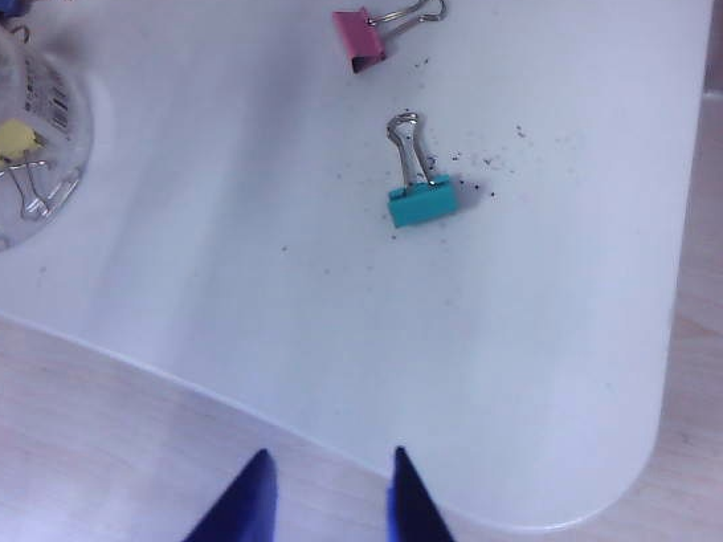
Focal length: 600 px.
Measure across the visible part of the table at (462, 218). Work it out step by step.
True size ≈ 26.2 cm
Endpoints: (57, 218), (683, 218)
Size in the image = 683 - 57 = 626 px
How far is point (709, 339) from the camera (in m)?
0.26
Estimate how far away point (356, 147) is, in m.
0.25
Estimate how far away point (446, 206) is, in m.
0.23
